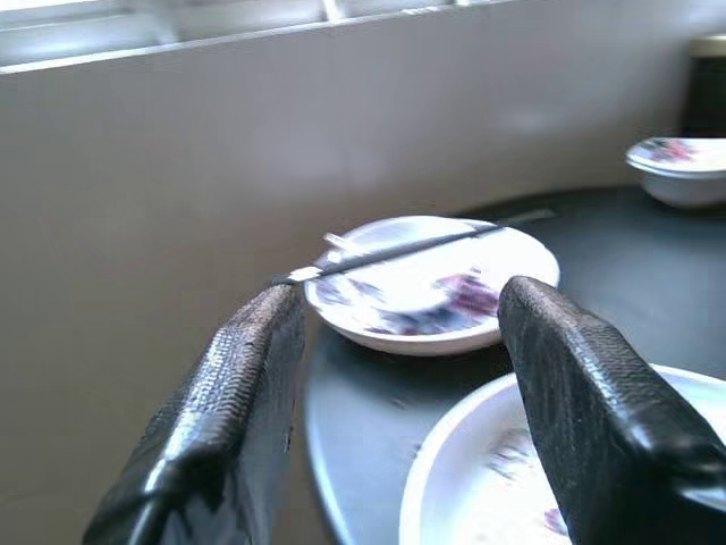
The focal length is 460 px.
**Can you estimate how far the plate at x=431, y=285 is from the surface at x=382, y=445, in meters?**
0.125 meters

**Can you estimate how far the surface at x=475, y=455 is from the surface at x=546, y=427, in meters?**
0.165 meters

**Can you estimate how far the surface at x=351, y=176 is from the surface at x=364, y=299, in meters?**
0.217 meters

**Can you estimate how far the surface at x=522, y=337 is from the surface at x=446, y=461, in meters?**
0.149 meters

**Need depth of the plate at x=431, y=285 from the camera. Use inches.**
13.6 inches

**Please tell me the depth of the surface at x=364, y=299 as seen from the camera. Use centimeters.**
36.9 centimeters

